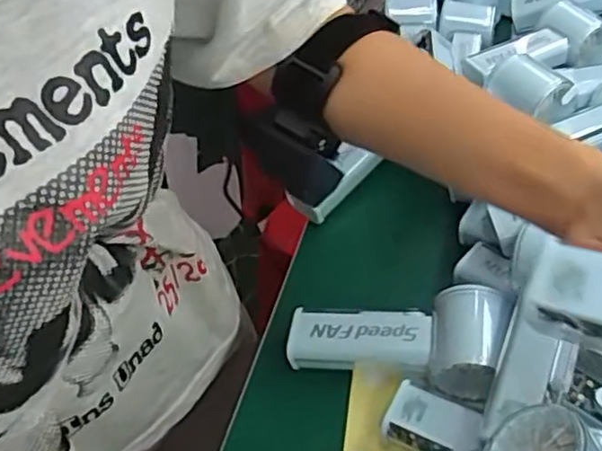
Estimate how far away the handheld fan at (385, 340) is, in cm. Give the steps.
Opposite edges: (293, 313), (500, 353)
True size ≈ 14.7 cm
Size in the image = √((500 − 293)² + (353 − 313)²) = 211 px
Focal length ≈ 640 px
Depth = focal length × true size ÷ size in the image = 640 × 14.7 ÷ 211 = 44.6 cm
